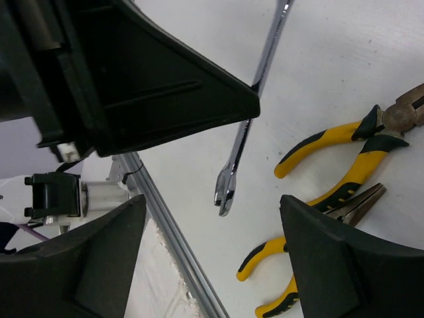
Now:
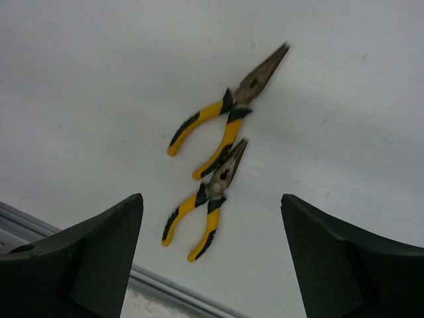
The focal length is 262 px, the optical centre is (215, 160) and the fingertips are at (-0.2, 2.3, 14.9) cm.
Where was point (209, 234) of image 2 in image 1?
[287, 296]
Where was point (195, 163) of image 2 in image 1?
[304, 195]
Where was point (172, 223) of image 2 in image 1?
[252, 258]
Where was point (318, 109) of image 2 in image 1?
out of view
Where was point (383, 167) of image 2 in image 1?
out of view
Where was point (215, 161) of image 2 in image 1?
[324, 201]
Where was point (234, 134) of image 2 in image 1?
[367, 172]
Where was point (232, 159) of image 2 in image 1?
[352, 208]
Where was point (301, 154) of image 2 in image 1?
out of view
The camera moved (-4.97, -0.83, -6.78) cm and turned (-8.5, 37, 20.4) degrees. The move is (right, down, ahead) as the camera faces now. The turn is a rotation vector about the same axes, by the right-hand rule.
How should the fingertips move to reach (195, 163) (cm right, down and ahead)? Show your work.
Same point in image 1: (304, 195)
Lens distortion: small
With the camera's turn undone = (304, 195) rotated by (8.5, -37, -20.4) degrees = (132, 153)
Shift in x = 132 - 195 = -63 px
Pixels from centre = 132 - 215 = -83 px
Depth = (focal length · move right - pixels from centre · move ahead) / shift = (262 · (-4.97) - (-83) · (-6.78)) / (-63) = (-1302.14 - 562.74) / (-63) = -1864.88 / (-63) = 29.6 cm
Right of the camera = (x - centre x) · depth / focal length = (195 - 215) · 29.6 / 262 = -2.3 cm
Down from the camera = (y - centre y) · depth / focal length = (163 - 160) · 29.6 / 262 = 0.3 cm
Offset = (right, down, depth) - fingertips = (-2.3, 0.3, 29.6) - (-0.2, 2.3, 14.9) = (-2.1, -2.0, 14.7) cm
Is that point where the fingertips would close? no
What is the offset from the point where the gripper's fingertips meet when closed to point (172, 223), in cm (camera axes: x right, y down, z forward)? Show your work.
Same point in image 1: (252, 258)
Lens distortion: small
With the camera's turn undone = (252, 258) rotated by (8.5, -37, -20.4) degrees = (105, 234)
Shift in x = 105 - 172 = -67 px
Pixels from centre = 105 - 215 = -110 px
Depth = (focal length · move right - pixels from centre · move ahead) / shift = (262 · (-4.97) - (-110) · (-6.78)) / (-67) = (-1302.14 - 745.8) / (-67) = -2047.94 / (-67) = 30.6 cm
Right of the camera = (x - centre x) · depth / focal length = (172 - 215) · 30.6 / 262 = -5.0 cm
Down from the camera = (y - centre y) · depth / focal length = (223 - 160) · 30.6 / 262 = 7.4 cm
Offset = (right, down, depth) - fingertips = (-5.0, 7.4, 30.6) - (-0.2, 2.3, 14.9) = (-4.8, 5.1, 15.7) cm
Is that point where the fingertips would close? no
